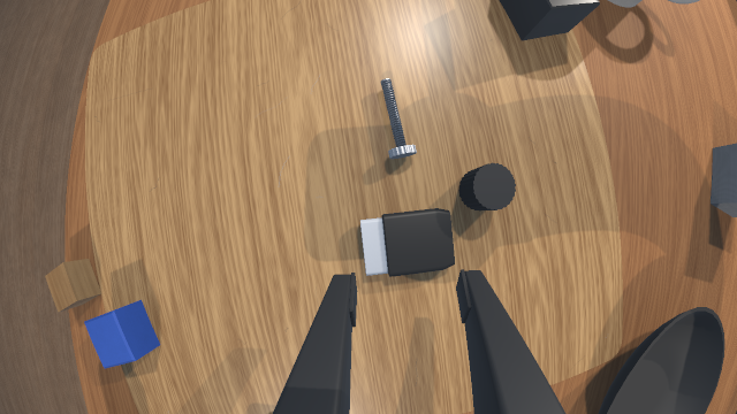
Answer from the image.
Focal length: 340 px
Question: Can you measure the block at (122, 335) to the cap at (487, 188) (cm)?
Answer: 21 cm.

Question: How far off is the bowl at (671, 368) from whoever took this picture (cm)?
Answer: 18 cm.

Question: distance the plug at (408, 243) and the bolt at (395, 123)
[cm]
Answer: 6 cm.

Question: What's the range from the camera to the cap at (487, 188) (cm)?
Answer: 16 cm.

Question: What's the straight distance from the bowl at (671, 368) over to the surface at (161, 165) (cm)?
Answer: 41 cm.

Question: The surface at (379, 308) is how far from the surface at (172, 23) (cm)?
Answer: 23 cm.

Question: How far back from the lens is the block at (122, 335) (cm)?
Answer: 14 cm.

